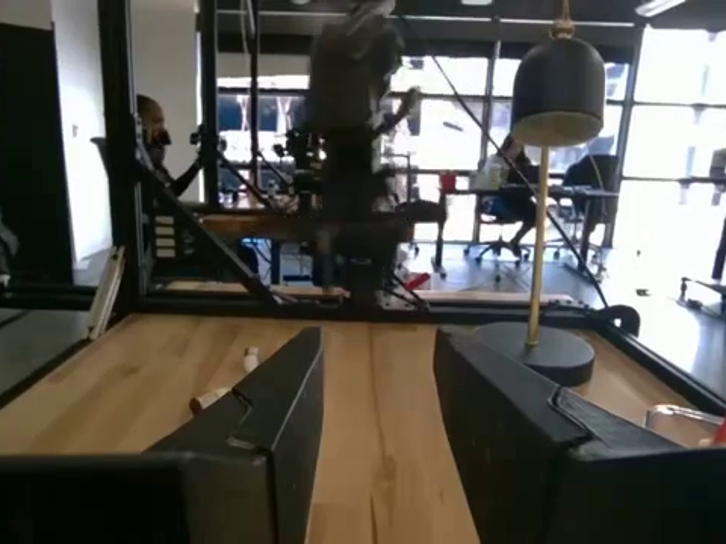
- Please report the distance between the lens and the surface at (660,423). (Unit: inches)
- 12.5 inches
- the depth at the surface at (711,401) in inches?
- 20.7 inches
- what is distance of the surface at (637,519) to the camera
(Unit: inches)
- 1.8 inches
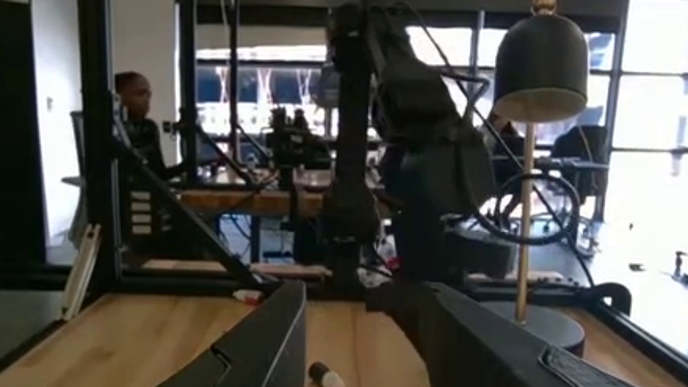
- Please report the distance between the lens and the surface at (254,198). (Unit: inches)
- 71.4 inches
- the depth at the surface at (25,242) in inches?
- 132.5 inches
- what is distance of the surface at (0,195) to the camera
(Unit: inches)
- 129.5 inches
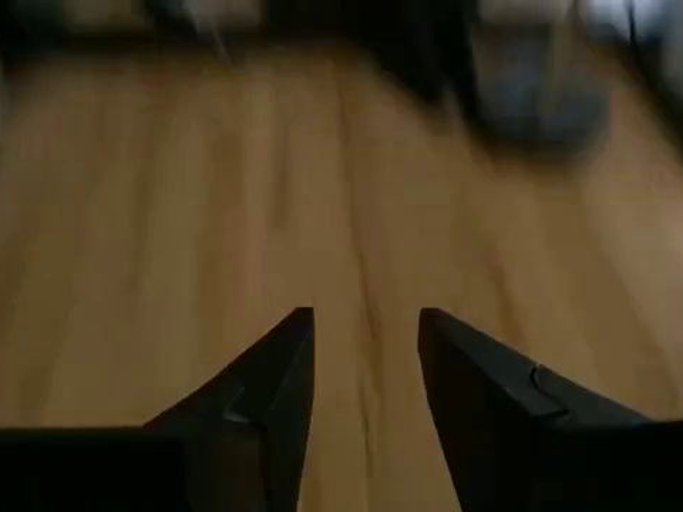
- Please report the distance between the lens and the surface at (54,121). (Unit: inches)
- 21.9 inches
- the depth at the surface at (353,215) in inches?
- 17.9 inches
- what is distance of the surface at (622,151) to the camera
(Unit: inches)
- 20.7 inches
